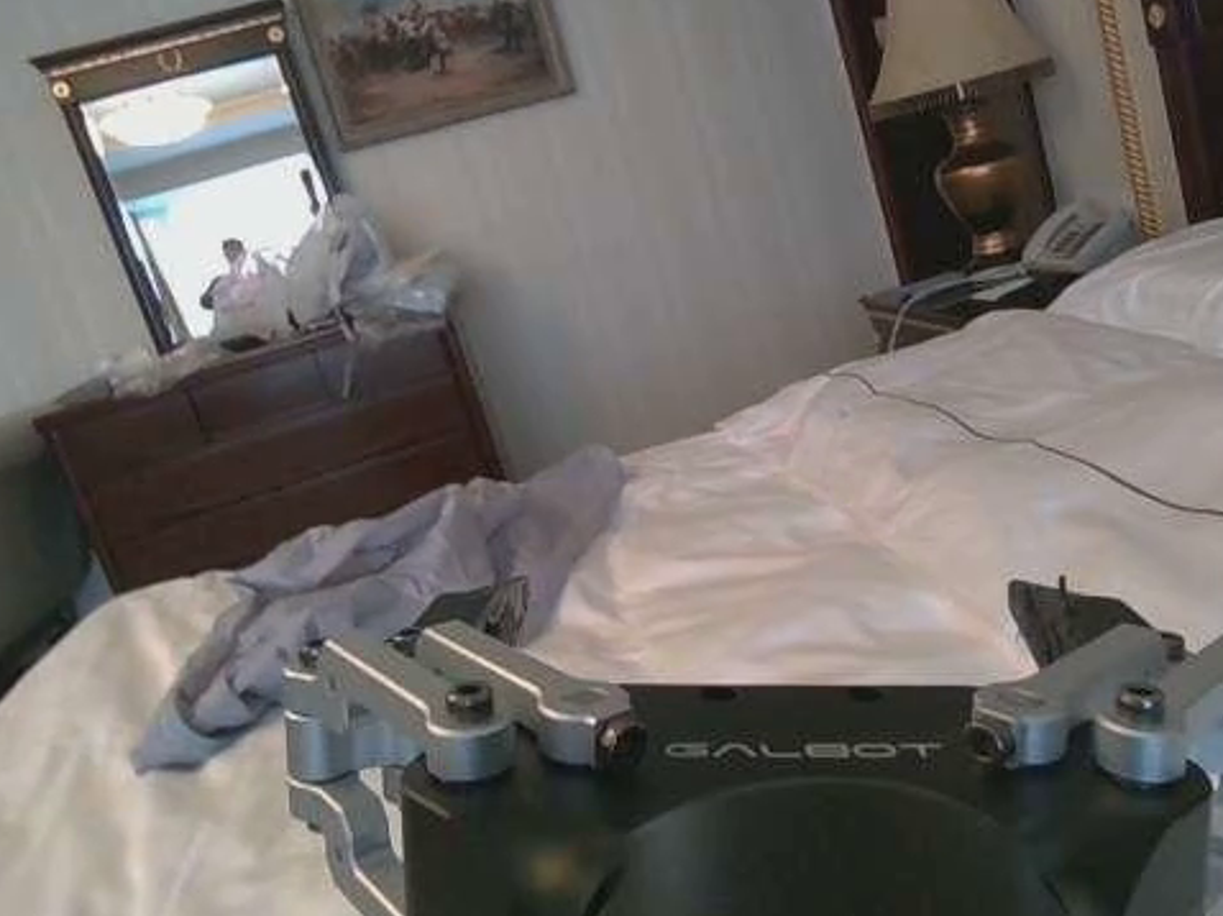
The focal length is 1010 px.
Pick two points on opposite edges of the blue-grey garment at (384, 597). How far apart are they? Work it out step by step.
Physical span ≈ 56.3 cm
Endpoints: (177, 678), (618, 507)
Apparent span = √((618 − 177)² + (678 − 507)²) = 473 px
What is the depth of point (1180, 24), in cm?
182.5
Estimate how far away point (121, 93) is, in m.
3.085
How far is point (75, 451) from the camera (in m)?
2.777
